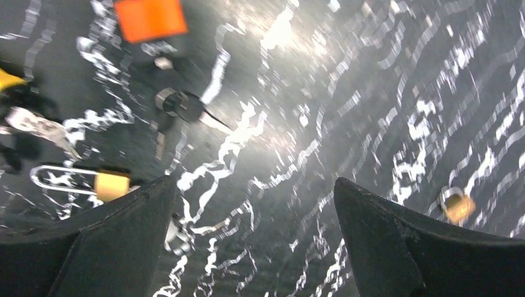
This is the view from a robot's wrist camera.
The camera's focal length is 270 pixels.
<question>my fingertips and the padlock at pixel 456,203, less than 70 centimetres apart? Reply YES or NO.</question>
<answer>YES</answer>
